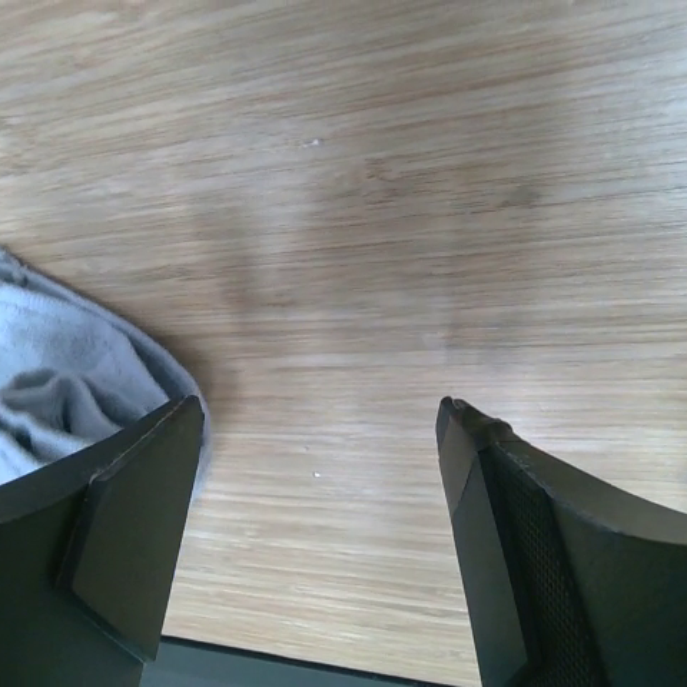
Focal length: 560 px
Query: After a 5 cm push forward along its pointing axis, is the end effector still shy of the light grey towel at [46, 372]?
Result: No
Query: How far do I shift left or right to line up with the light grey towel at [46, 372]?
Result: Left by 9.7 cm
